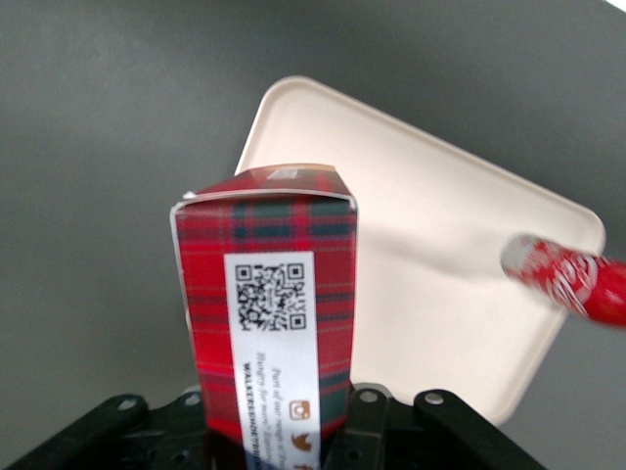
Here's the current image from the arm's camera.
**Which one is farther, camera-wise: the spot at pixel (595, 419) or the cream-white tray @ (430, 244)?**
spot at pixel (595, 419)

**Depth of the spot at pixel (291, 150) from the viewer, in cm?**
35.0

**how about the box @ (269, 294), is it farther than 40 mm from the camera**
Yes.

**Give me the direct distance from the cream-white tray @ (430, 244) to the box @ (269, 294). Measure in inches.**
12.5

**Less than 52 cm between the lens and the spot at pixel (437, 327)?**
Yes.

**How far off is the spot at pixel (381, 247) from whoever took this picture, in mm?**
382

